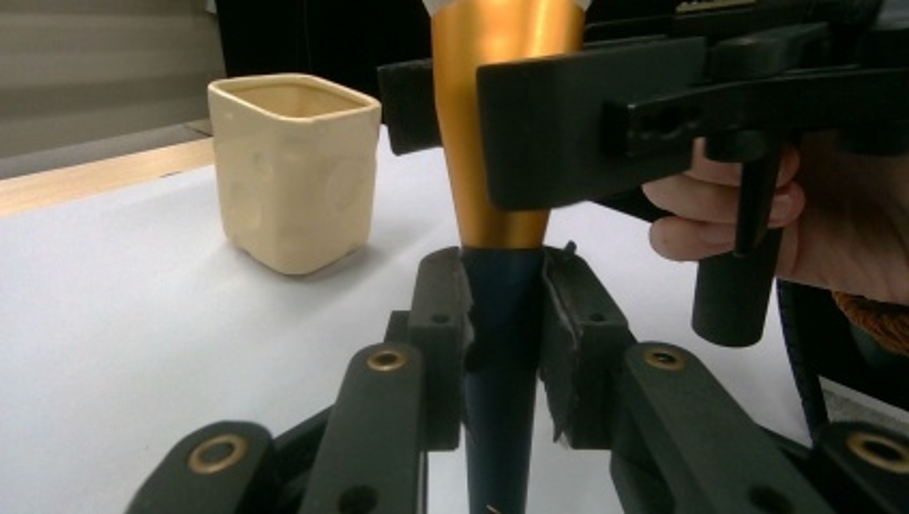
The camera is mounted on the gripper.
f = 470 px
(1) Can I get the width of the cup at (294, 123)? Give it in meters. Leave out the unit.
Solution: 0.095
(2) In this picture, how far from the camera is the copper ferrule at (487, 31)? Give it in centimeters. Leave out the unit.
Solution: 7.2
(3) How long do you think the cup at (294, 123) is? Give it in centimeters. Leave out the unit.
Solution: 13.6
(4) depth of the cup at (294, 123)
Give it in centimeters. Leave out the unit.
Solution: 24.7
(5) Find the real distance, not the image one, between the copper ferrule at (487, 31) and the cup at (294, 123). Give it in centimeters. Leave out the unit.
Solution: 20.0
